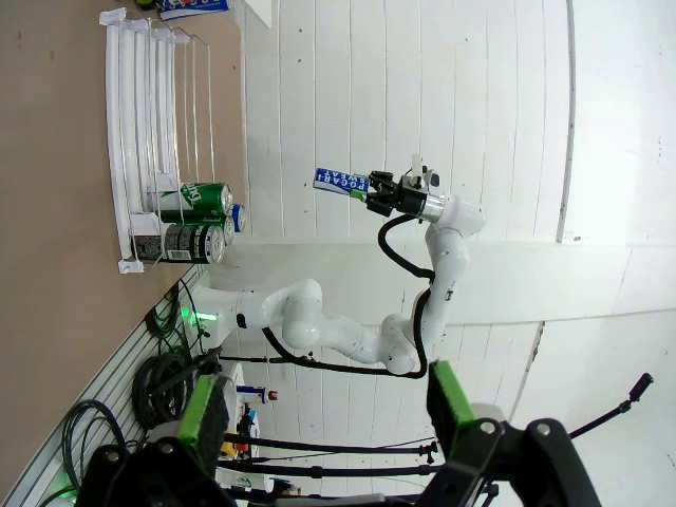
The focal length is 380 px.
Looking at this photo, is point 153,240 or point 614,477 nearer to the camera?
point 153,240

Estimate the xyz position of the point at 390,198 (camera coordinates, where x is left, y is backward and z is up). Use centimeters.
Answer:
(-12.9, -88.7, 14.1)

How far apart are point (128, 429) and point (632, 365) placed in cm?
364.1

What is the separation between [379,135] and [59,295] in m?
1.916

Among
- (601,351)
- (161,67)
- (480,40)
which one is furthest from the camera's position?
(601,351)

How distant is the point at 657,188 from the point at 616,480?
326.2 centimetres

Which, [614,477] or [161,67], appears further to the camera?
[614,477]

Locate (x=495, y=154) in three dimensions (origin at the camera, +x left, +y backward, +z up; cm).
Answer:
(-94.5, -206.8, 60.9)

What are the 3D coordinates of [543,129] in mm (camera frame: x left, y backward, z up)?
(-1269, -2009, 786)

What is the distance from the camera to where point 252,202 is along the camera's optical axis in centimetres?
216.1

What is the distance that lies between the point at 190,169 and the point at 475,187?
1809 mm

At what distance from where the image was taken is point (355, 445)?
2.888 meters

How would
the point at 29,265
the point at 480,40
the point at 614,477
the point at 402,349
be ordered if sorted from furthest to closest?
the point at 614,477 → the point at 480,40 → the point at 402,349 → the point at 29,265

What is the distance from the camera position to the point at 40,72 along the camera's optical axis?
0.951ft

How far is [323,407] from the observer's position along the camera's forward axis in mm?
2741

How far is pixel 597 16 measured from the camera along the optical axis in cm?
167.5

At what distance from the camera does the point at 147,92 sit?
20.62 inches

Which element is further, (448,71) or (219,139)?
(448,71)

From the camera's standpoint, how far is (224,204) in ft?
1.866

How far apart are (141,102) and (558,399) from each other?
3.398 meters

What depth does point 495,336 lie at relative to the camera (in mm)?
2472

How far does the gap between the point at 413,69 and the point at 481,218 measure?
4.485ft

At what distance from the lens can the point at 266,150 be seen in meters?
2.057
